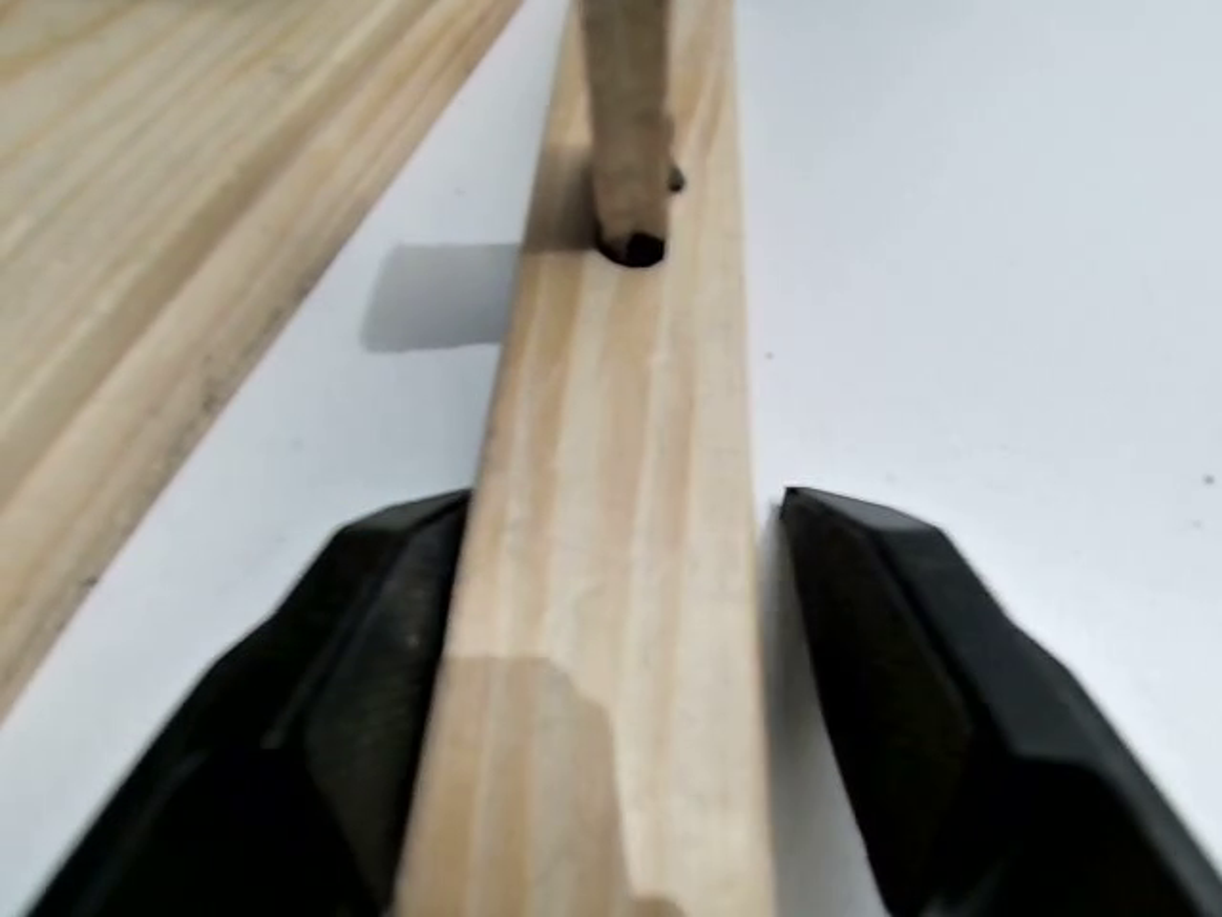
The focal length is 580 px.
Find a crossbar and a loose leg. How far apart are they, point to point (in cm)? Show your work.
Crossbar: at (631, 98), depth ≈ 7.5 cm
Loose leg: at (611, 574), depth ≈ 7.2 cm
Offset across the image ≈ 6.1 cm
Depth offset = 7.5 - 7.2 = 0.3 cm
Distance = √(offset across the image² + depth offset²) = √(6.1² + 0.3²) = 6.1 cm
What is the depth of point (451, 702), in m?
0.065
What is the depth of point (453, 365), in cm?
11.4
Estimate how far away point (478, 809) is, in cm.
6.0
